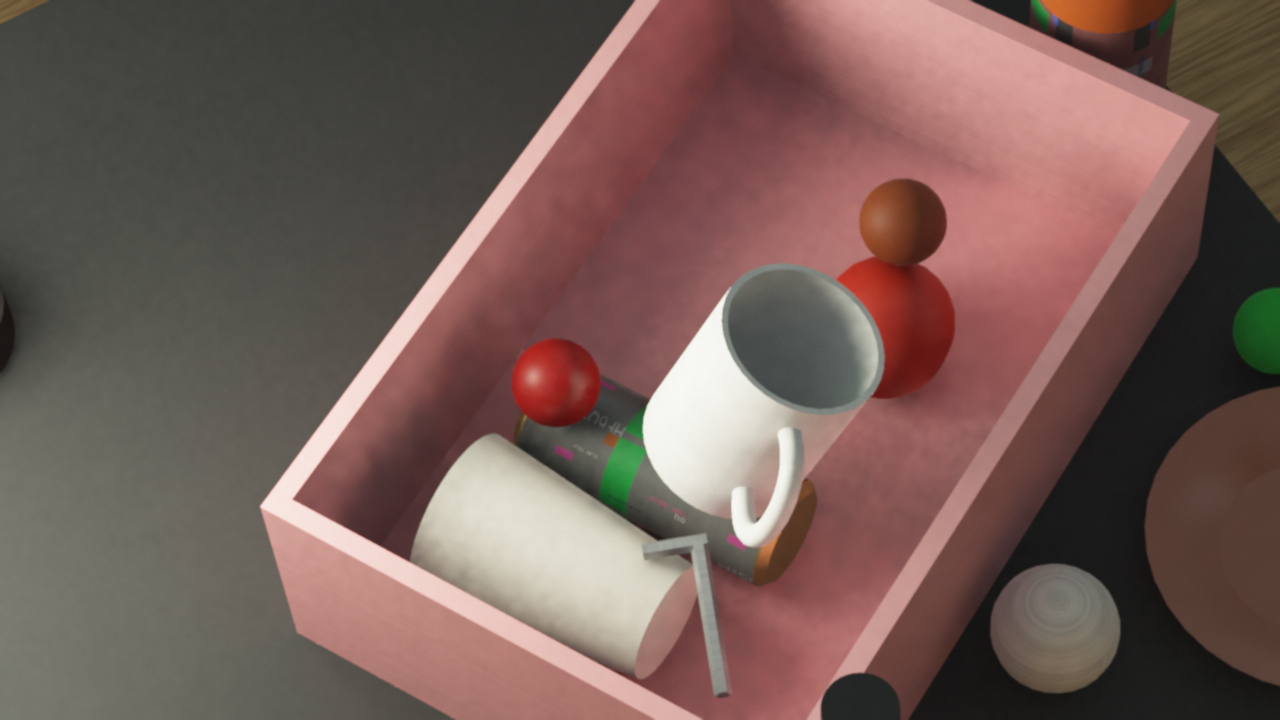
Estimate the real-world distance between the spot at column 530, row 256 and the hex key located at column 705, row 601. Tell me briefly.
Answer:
My estimate is 0.20m.
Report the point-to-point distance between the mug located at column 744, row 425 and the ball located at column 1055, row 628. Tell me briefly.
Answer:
About 0.17m, straight-line.
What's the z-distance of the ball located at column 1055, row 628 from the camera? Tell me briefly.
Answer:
I'd estimate 1.58m.
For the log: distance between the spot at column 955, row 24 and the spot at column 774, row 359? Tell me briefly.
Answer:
They're about 0.18m apart.
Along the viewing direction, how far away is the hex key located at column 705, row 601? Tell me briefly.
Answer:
Maybe 1.58m.
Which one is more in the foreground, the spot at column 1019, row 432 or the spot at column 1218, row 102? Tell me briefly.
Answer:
Looks like the spot at column 1019, row 432.
